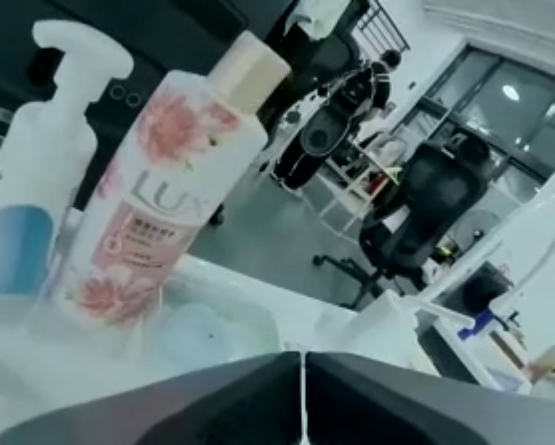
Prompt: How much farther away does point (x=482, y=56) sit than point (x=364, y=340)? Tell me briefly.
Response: By about 443.0 cm.

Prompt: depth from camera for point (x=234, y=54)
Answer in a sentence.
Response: Point (x=234, y=54) sits about 13.2 cm away.

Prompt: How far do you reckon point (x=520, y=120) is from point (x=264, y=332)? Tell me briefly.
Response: roughly 584.3 cm

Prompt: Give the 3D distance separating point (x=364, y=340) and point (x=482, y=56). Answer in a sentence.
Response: I'd say 693.4 cm.

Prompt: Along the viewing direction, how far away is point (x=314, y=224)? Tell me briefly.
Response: 240.0 cm or so.

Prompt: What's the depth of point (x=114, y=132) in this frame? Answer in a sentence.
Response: I'd estimate 40.7 cm.

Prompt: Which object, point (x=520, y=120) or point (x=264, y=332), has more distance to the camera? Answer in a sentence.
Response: Point (x=520, y=120) lies farther out.

